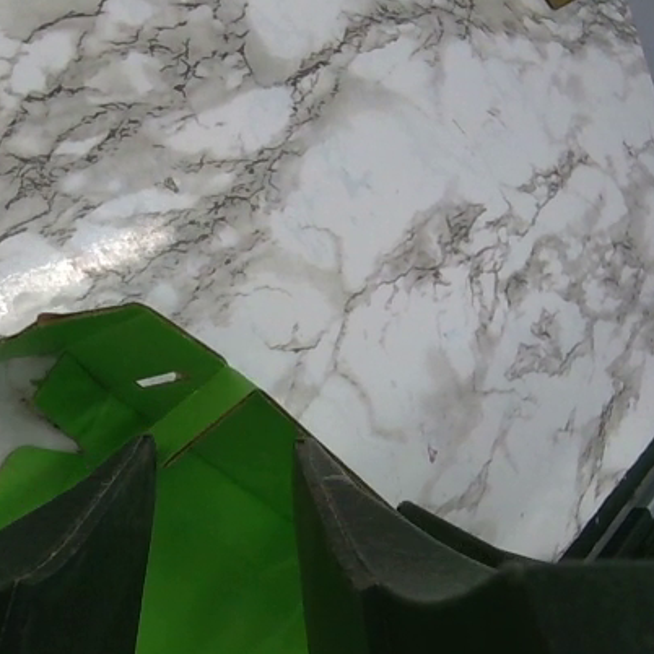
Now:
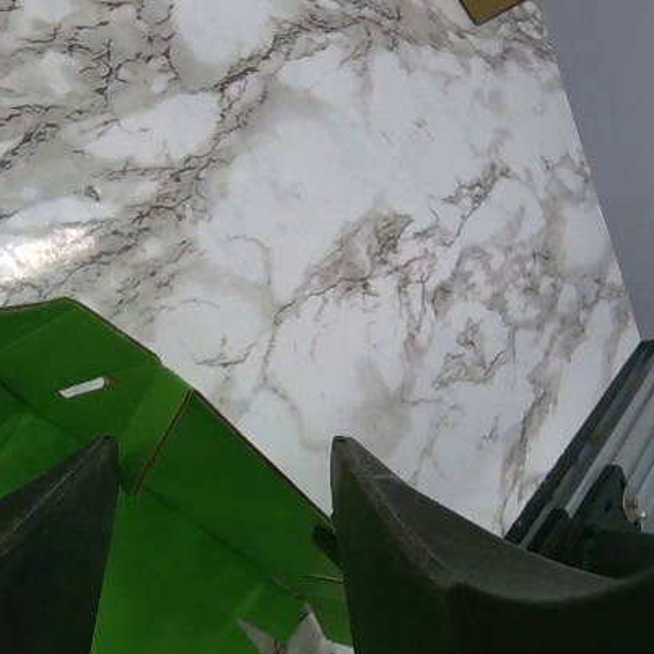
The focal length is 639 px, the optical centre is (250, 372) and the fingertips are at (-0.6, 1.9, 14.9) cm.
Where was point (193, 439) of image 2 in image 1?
[258, 429]
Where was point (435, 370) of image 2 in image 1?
[507, 360]
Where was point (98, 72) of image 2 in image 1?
[177, 70]
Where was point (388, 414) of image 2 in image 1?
[458, 403]
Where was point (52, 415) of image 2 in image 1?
[132, 402]
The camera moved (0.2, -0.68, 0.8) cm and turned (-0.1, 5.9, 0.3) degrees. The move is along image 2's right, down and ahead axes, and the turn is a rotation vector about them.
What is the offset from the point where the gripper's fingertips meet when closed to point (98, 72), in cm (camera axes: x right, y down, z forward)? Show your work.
Match in image 1: (177, 70)
Lens distortion: small
Corrected for the turn = (177, 70) rotated by (0.1, -5.9, -0.3) degrees = (108, 64)
Disparity in x = 108 - 98 = 10 px
Pixels from centre = 108 - 250 = -142 px
Depth = (focal length · move right - pixels from centre · move ahead) / disparity = (639 · 0.2 - (-142) · 0.8) / 10 = (127.8 - (-113.6)) / 10 = 241.4 / 10 = 24.1 cm
Right of the camera = (x - centre x) · depth / focal length = (98 - 250) · 24.1 / 639 = -5.7 cm
Down from the camera = (y - centre y) · depth / focal length = (72 - 372) · 24.1 / 639 = -11.3 cm
From the fingertips = (right, down, depth) - fingertips = (-5.7, -11.3, 24.1) - (-0.6, 1.9, 14.9) = (-5.1, -13.2, 9.2) cm
Between the fingers? no
